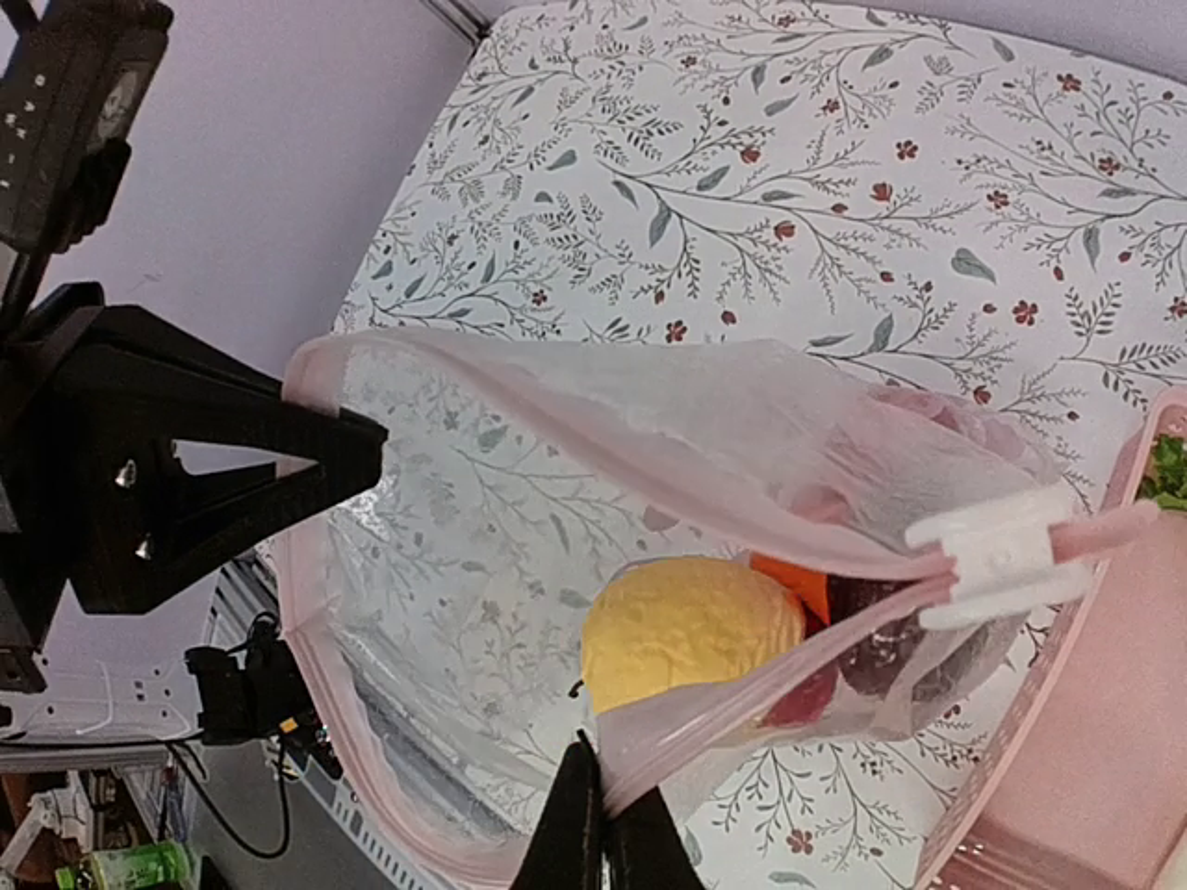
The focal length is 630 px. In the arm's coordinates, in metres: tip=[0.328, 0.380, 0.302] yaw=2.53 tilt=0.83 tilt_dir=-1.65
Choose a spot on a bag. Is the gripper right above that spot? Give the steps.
Bag: pixel (464, 709)
Where the gripper would land: (849, 632)
Gap right in the image ≈ -0.293 m
Gap up in the image ≈ -0.060 m
Image right, in the arm's axes = (cos(yaw), sin(yaw)) = (cos(2.53), sin(2.53)) = (-0.819, 0.574)
Image up, in the arm's axes = (-sin(yaw), cos(yaw)) = (-0.574, -0.819)
Move = gap right × image right + gap up × image up = -0.293 × (-0.819, 0.574) + (-0.060) × (-0.574, -0.819) = (0.274, -0.119) m
New position = tip + move = (0.328, 0.380) + (0.274, -0.119) = (0.602, 0.261) m
Length of the move = √(0.274² + (-0.119)²) = 0.299 m
Lined up (within 0.02 m)? 0.299 ≥ 0.02, so no
